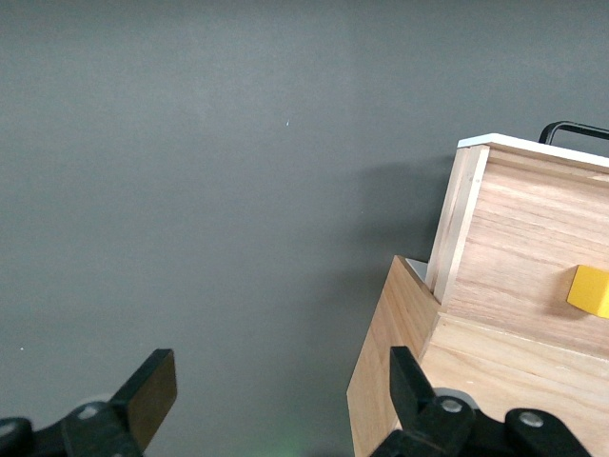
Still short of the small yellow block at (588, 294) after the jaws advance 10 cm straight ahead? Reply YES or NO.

YES

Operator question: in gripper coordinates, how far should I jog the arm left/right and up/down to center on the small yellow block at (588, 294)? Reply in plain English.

The sideways and vertical offset from the gripper's axis to the small yellow block at (588, 294) is 12.9 in to the right and 1.2 in down.

